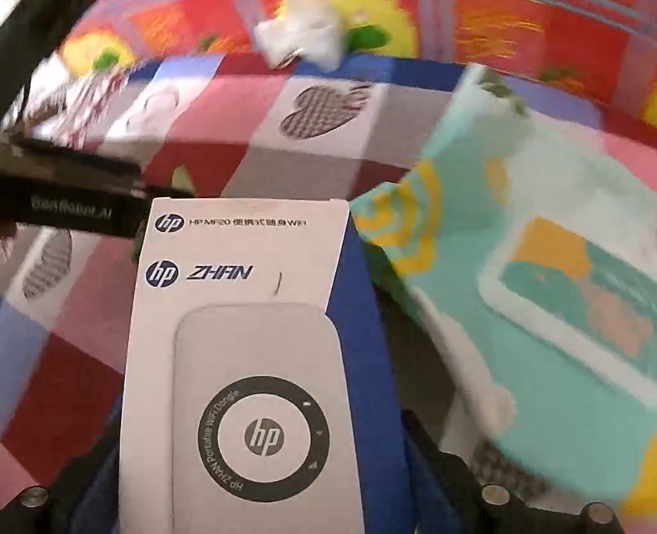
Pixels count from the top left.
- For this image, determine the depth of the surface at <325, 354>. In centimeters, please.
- Approximately 10.2 cm.
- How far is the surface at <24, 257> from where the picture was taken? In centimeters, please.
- 21.2 cm.
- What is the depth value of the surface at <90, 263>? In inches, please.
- It's roughly 7.7 in from the lens.
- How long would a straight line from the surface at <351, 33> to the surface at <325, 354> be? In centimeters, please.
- The distance is about 26.4 cm.
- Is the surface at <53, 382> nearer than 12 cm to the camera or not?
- No
